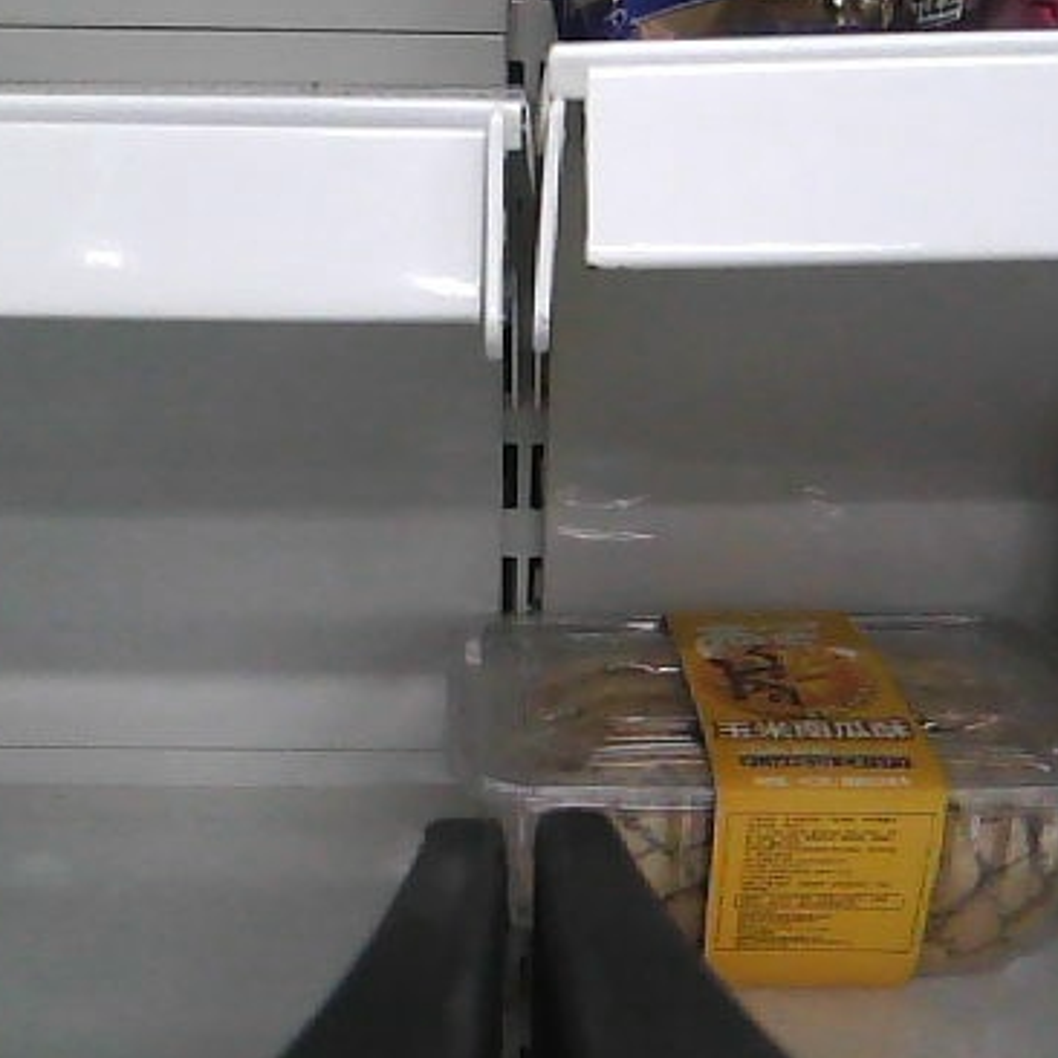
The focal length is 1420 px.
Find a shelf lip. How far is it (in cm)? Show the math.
Location: (53, 192)
Edge pixels: (45, 315), (49, 93)
Size in the image = sqrt((49 - 45)**2 + (315 - 93)**2) = 222 px
True size ~ 3.2 cm
Depth = focal length * true size / size in the image = 1420 * 3.2 / 222 = 20.5 cm
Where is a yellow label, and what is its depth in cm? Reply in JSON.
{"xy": [816, 787], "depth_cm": 45.4}
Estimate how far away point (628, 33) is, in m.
0.43
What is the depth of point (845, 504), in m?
0.59
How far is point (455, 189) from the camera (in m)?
0.21
